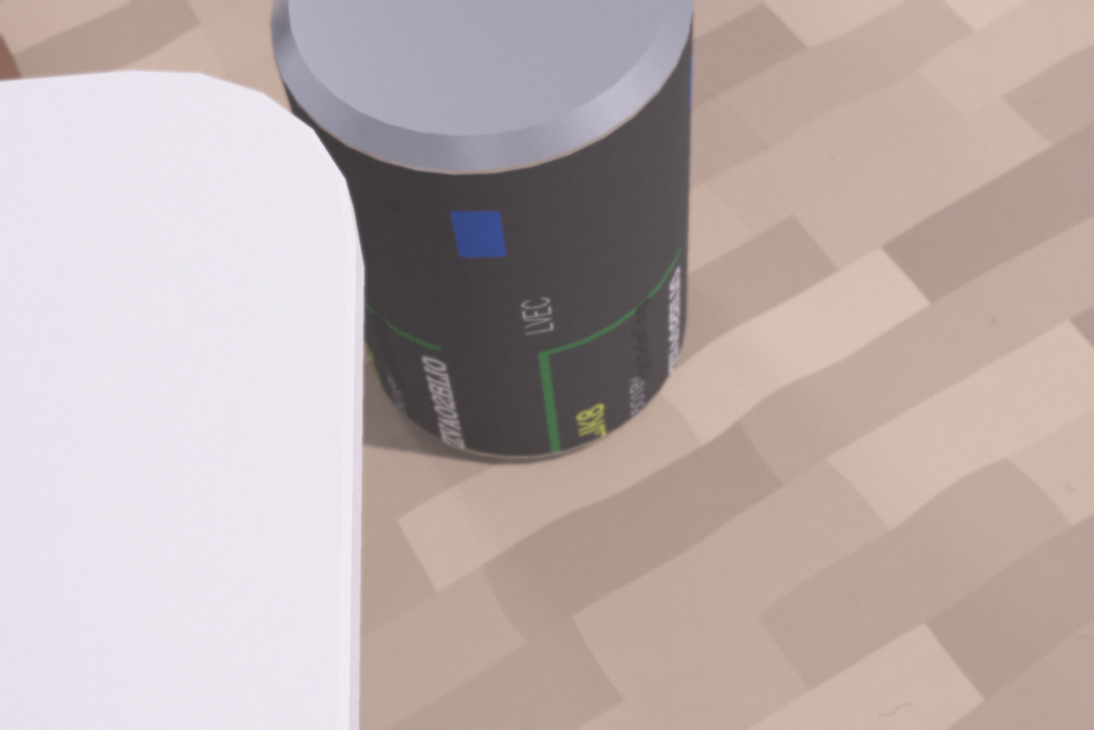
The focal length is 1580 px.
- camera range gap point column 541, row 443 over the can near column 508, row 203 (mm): 74
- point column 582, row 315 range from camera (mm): 300
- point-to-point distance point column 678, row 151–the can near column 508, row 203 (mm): 40
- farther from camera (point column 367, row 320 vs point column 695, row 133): point column 695, row 133
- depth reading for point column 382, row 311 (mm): 310
